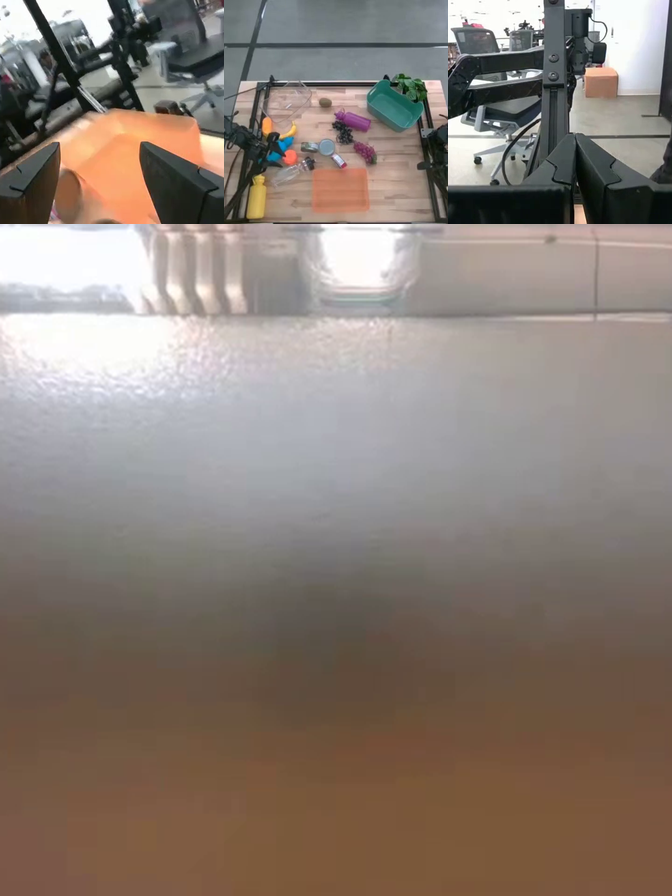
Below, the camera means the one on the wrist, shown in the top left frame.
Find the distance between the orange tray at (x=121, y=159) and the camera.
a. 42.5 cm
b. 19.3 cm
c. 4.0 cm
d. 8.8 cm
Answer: a. 42.5 cm
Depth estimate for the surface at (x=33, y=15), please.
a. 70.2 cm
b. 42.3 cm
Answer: a. 70.2 cm
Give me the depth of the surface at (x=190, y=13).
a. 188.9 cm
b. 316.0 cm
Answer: a. 188.9 cm
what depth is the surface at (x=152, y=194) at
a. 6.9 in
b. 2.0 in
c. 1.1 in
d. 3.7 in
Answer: d. 3.7 in
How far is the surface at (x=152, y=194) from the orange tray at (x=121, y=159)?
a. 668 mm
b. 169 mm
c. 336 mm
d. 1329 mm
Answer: c. 336 mm
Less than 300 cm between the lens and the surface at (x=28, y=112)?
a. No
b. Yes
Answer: b. Yes
